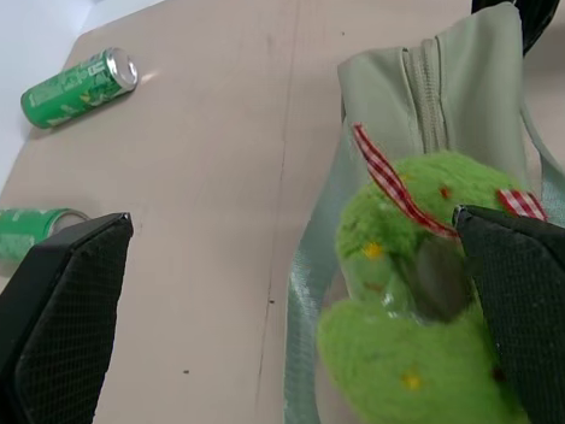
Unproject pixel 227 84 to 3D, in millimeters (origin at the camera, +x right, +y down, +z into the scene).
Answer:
(-55, -127, 467)

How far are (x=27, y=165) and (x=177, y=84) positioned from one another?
0.224 metres

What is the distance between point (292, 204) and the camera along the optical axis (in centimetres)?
35.4

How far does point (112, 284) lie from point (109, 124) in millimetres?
483

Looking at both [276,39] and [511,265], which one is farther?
[276,39]

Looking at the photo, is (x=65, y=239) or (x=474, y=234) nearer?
(x=65, y=239)

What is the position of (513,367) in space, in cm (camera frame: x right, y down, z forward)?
(4.0, 2.7, 8.5)

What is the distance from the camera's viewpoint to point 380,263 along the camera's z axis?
0.465 ft

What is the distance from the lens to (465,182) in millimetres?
136

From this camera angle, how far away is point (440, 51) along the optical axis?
0.618 feet

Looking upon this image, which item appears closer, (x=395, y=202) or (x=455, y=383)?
(x=455, y=383)

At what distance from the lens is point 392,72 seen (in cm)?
19.3

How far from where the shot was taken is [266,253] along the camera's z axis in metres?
0.341

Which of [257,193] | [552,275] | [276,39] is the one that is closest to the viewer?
[552,275]

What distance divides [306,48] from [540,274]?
404 millimetres

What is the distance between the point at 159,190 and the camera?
42.7 centimetres

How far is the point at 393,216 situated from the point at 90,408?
0.326 ft

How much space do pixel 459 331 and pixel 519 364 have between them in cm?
2.3

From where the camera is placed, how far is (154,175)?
44.2 cm

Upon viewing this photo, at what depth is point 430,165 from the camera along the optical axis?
0.489 ft

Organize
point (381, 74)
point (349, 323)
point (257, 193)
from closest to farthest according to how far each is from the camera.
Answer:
point (349, 323), point (381, 74), point (257, 193)

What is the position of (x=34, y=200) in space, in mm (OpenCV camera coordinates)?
(-279, -13, 516)

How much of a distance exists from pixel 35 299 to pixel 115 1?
0.773m
